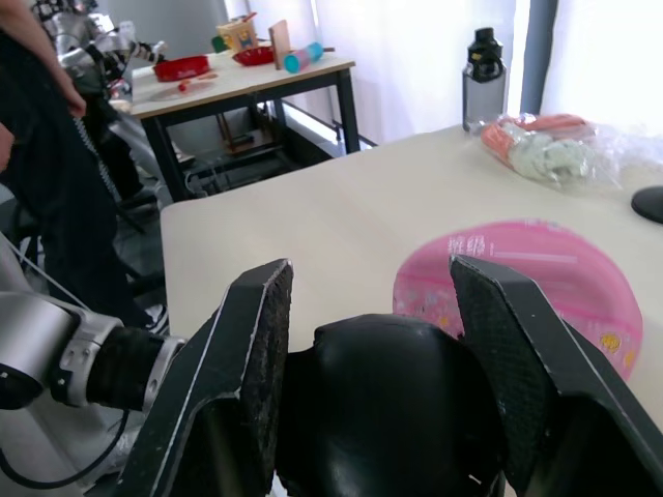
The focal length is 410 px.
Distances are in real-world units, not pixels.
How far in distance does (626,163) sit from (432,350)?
0.64m

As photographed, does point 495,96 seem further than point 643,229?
Yes

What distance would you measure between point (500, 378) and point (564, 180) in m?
0.62

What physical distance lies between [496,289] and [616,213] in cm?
57.8

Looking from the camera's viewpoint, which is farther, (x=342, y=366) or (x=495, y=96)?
(x=495, y=96)

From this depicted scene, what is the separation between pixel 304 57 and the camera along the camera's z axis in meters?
1.46

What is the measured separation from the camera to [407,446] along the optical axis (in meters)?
0.07

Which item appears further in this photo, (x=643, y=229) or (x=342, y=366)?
(x=643, y=229)

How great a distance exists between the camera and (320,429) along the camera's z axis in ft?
0.24

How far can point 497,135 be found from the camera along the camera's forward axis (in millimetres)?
681

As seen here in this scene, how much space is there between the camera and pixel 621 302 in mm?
245

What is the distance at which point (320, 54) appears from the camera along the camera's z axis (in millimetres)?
1552

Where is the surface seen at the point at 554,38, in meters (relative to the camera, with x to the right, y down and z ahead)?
(0.474, -0.434, 0.846)

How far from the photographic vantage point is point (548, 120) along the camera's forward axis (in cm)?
68.0

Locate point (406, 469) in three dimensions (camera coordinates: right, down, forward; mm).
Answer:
(12, 37, 65)

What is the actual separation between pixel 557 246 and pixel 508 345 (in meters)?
0.24

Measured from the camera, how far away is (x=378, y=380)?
0.07 meters

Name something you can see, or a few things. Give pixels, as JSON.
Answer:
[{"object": "person", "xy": [40, 155]}]
